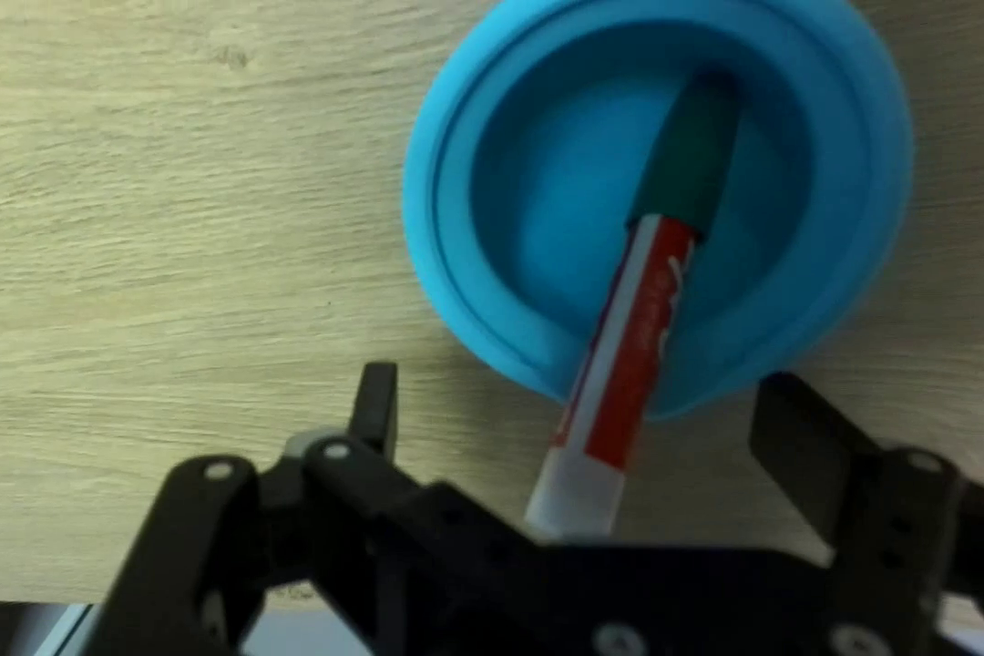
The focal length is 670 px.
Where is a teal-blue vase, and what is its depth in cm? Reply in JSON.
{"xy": [436, 227], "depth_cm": 15.6}
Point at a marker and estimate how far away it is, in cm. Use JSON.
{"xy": [633, 337], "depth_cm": 14.1}
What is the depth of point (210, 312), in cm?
26.7
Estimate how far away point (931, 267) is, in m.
0.22
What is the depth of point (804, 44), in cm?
12.9
